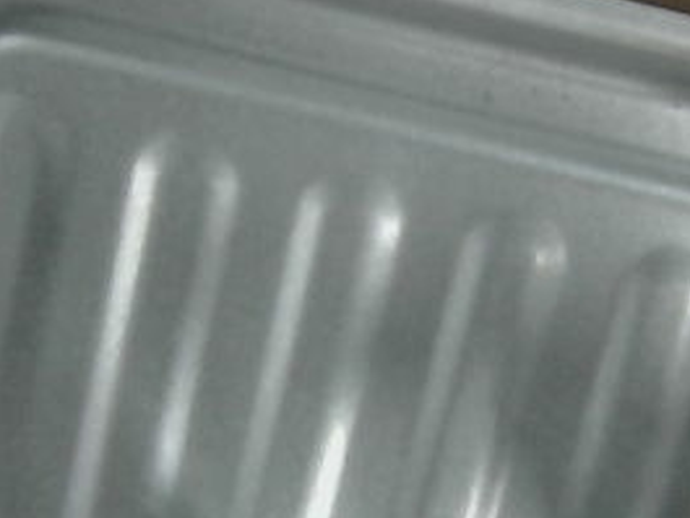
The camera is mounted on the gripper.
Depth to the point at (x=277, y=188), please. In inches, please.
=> ~5.8 inches
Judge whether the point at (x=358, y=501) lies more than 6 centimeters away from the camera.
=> Yes
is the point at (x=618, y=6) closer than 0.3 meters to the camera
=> Yes
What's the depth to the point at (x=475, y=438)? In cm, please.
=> ~15.3 centimeters
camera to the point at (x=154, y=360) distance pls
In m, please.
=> ~0.152 meters
